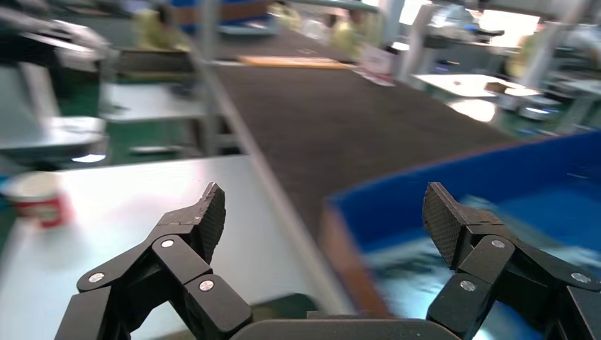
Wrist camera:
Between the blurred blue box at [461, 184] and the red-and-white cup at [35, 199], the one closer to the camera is the blurred blue box.
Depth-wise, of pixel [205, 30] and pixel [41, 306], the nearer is pixel [41, 306].
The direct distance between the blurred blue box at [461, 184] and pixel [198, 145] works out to 1.352 m.
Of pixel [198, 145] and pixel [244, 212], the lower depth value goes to pixel [244, 212].
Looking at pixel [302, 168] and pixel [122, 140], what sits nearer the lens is pixel [302, 168].
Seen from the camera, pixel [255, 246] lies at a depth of 0.655 m.
